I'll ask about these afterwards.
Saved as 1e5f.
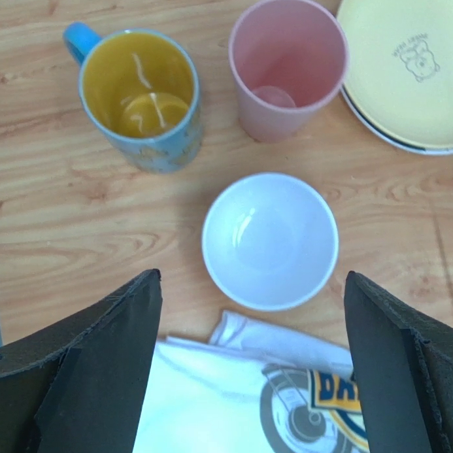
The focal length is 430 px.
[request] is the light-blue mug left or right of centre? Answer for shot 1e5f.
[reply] left
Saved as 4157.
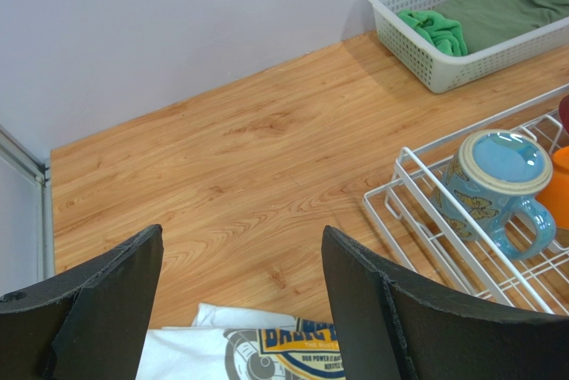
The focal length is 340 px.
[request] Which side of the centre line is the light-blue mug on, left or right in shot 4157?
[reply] right
